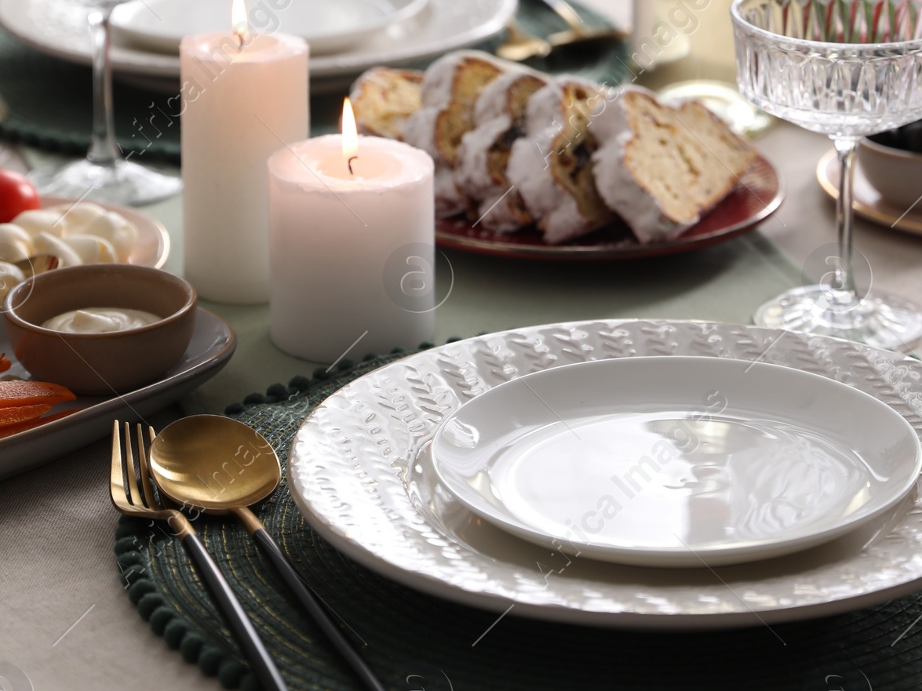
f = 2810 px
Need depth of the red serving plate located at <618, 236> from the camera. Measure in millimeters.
approximately 1250 mm
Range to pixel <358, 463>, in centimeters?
approximately 100.5 cm
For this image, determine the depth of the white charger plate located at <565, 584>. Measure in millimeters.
approximately 941 mm
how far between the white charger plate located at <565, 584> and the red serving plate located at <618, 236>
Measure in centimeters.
approximately 32.5 cm
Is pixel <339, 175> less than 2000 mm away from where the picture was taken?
yes
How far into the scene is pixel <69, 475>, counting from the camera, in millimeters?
approximately 1060 mm
